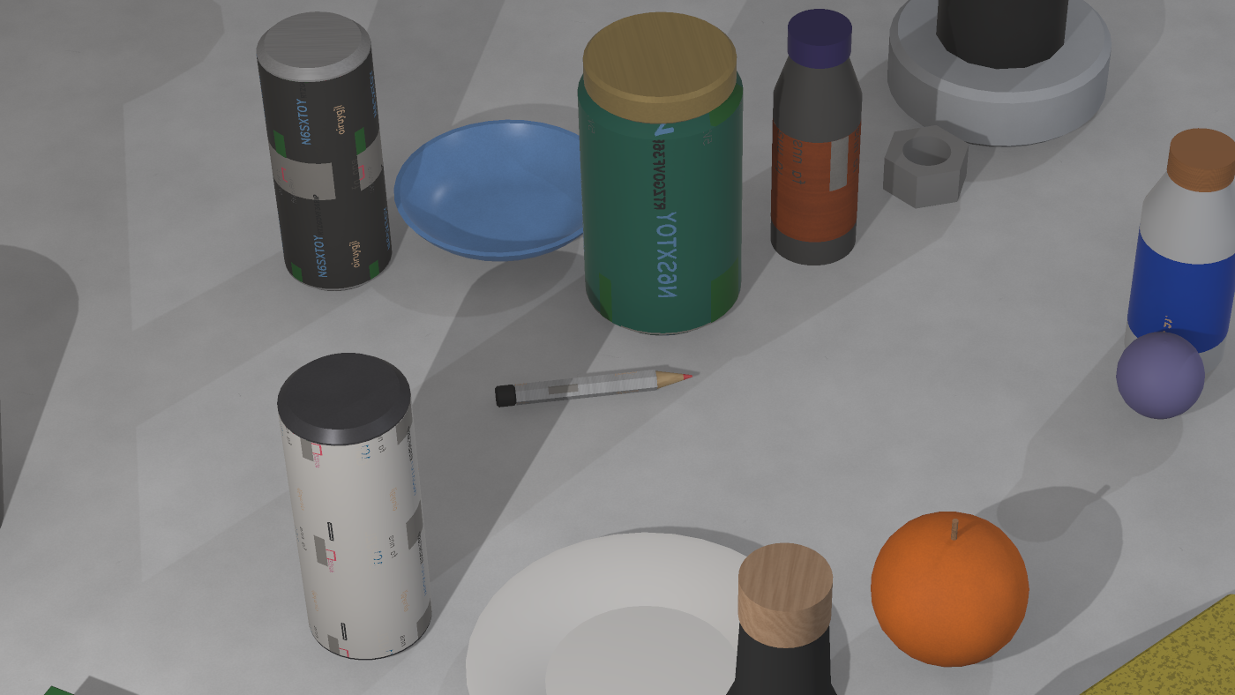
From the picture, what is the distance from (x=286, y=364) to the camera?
1.29 meters

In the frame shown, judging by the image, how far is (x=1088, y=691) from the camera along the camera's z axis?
1.09 meters

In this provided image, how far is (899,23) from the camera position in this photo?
1424 millimetres

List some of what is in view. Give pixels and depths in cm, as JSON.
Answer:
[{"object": "bottle", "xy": [816, 142], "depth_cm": 128.2}, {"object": "ball", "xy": [1160, 375], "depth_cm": 121.9}]

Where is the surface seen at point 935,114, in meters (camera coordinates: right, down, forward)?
(0.164, -0.120, 1.397)

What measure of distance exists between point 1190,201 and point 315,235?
41.0cm

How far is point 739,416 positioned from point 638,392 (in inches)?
1.96

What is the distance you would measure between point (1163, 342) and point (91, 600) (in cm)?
49.0

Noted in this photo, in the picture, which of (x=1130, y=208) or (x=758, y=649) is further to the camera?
(x=1130, y=208)

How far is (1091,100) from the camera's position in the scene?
140.1 centimetres

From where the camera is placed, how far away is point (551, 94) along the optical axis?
144.3 cm

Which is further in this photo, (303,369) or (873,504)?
(873,504)

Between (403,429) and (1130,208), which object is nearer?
(403,429)

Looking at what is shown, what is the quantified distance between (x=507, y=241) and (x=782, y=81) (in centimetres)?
16.5

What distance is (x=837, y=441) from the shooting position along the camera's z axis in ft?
4.07

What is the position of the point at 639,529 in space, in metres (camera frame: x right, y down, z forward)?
(0.010, 0.081, 1.201)

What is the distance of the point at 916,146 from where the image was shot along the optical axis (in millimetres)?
1379

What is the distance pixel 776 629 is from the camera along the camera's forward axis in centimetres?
85.6
